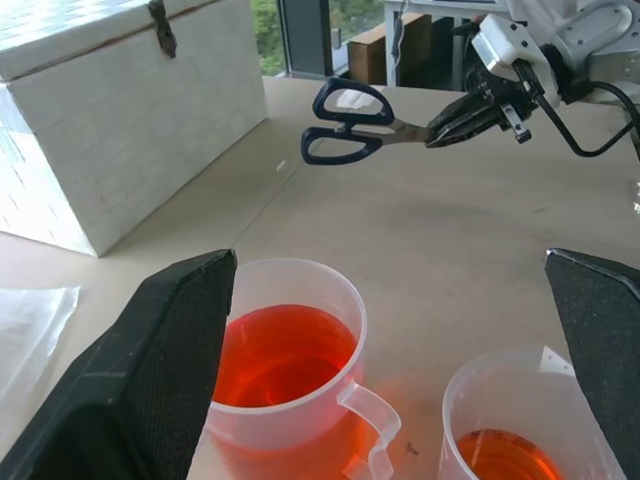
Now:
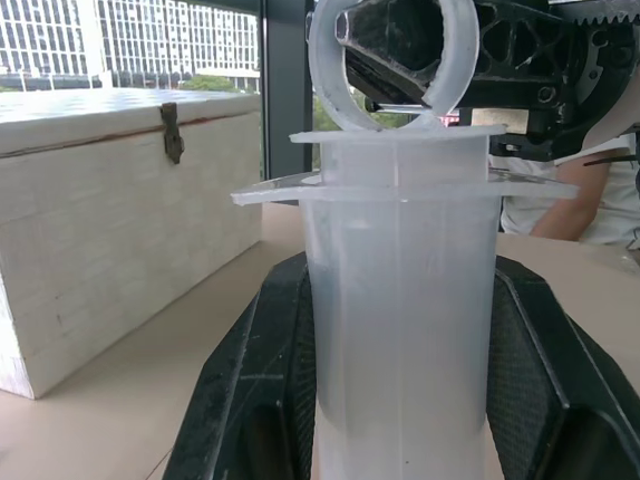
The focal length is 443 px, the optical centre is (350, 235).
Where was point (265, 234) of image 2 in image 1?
[271, 112]
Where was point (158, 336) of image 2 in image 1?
[183, 208]
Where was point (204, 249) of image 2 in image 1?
[213, 131]
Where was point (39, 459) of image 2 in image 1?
[108, 296]
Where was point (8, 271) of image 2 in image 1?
[55, 166]
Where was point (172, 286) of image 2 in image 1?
[189, 165]
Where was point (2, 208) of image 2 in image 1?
[38, 117]
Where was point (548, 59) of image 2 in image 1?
moved
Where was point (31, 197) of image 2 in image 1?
[57, 105]
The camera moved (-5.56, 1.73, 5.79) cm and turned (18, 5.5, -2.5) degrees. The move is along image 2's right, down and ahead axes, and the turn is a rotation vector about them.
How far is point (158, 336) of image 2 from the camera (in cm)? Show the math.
Same point in image 1: (183, 208)
Lens distortion: small
Corrected for the turn = (183, 208) rotated by (-18, -5.5, 2.5) degrees = (125, 343)
Parallax in x = 125 - 158 = -33 px
Pixels from centre = 125 - 350 = -225 px
Depth = (focal length × move right - pixels from centre × move ahead) / parallax = (443 × (-5.56) - (-225) × 5.79) / (-33) = (-2463.08 - (-1302.75)) / (-33) = -1160.33 / (-33) = 35.2 cm
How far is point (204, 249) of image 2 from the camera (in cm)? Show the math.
Same point in image 1: (213, 131)
Lens distortion: small
Corrected for the turn = (213, 131) rotated by (-18, -5.5, 2.5) degrees = (171, 264)
Parallax in x = 171 - 204 = -33 px
Pixels from centre = 171 - 350 = -179 px
Depth = (focal length × move right - pixels from centre × move ahead) / parallax = (443 × (-5.56) - (-179) × 5.79) / (-33) = (-2463.08 - (-1036.41)) / (-33) = -1426.67 / (-33) = 43.2 cm
